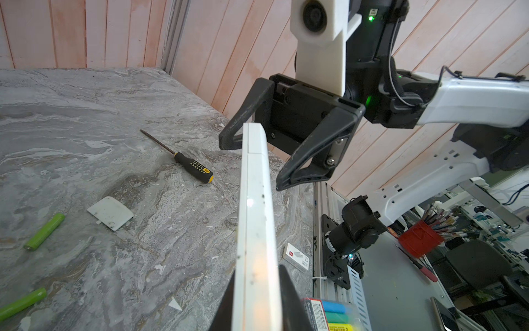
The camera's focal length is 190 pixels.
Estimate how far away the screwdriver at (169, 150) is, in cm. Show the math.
True size ≈ 19.5 cm
Edge pixels: (140, 130), (211, 180)
Size in the image = √((211 - 140)² + (180 - 130)²) = 87 px
Distance from the camera = focal length · true size / size in the image = 190 · 19.5 / 87 = 42.6 cm
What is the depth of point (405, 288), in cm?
54.9
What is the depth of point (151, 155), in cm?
38.3
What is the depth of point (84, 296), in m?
0.204
